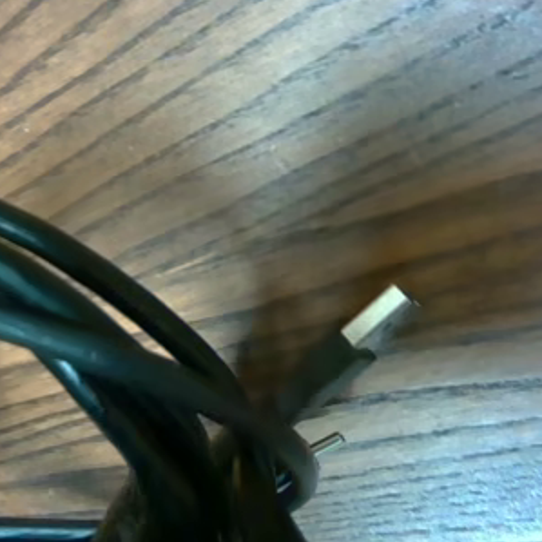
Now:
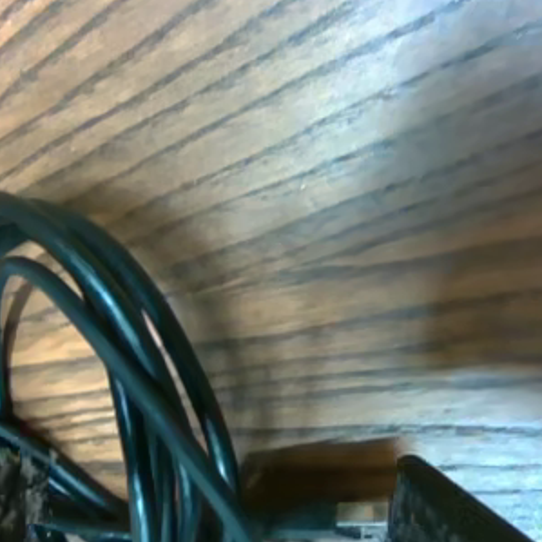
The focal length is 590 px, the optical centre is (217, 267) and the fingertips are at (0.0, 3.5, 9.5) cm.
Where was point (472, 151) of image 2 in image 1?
[445, 93]
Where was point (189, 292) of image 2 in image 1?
[158, 272]
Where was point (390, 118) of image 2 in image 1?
[359, 68]
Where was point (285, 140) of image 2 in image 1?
[252, 101]
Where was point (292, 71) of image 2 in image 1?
[255, 28]
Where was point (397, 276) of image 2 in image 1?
[377, 232]
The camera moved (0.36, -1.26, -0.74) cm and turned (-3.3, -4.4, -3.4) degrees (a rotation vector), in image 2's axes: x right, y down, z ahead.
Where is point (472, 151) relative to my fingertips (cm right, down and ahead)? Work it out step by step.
In image 1: (445, 93)
Lens distortion: small
With the camera's turn undone = (445, 93) rotated by (3.3, 4.4, 3.4) degrees = (515, 65)
Parallax in y = 65 - 151 = -86 px
Pixels from centre = 65 - 267 = -202 px
Depth = (focal length * move down - pixels from centre * move ahead) / parallax = (590 * (-1.26) - (-202) * (-0.74)) / (-86) = (-743.4 - 149.48) / (-86) = -892.88 / (-86) = 10.4 cm
Right of the camera = (x - centre x) * depth / focal length = (472 - 217) * 10.4 / 590 = 4.5 cm
Down from the camera = (y - centre y) * depth / focal length = (151 - 267) * 10.4 / 590 = -2.0 cm
From the fingertips = (right, down, depth) - fingertips = (4.5, -2.0, 10.4) - (0.0, 3.5, 9.5) = (4.5, -5.5, 0.9) cm
Between the fingers? no
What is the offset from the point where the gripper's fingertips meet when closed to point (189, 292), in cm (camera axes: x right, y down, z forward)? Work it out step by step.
In image 1: (158, 272)
Lens distortion: small
With the camera's turn undone = (158, 272) rotated by (3.3, 4.4, 3.4) degrees = (204, 236)
Parallax in y = 236 - 292 = -56 px
Pixels from centre = 236 - 267 = -31 px
Depth = (focal length * move down - pixels from centre * move ahead) / parallax = (590 * (-1.26) - (-31) * (-0.74)) / (-56) = (-743.4 - 22.94) / (-56) = -766.34 / (-56) = 13.7 cm
Right of the camera = (x - centre x) * depth / focal length = (189 - 217) * 13.7 / 590 = -0.7 cm
Down from the camera = (y - centre y) * depth / focal length = (292 - 267) * 13.7 / 590 = 0.6 cm
From the fingertips = (right, down, depth) - fingertips = (-0.7, 0.6, 13.7) - (0.0, 3.5, 9.5) = (-0.7, -2.9, 4.2) cm
Between the fingers? no
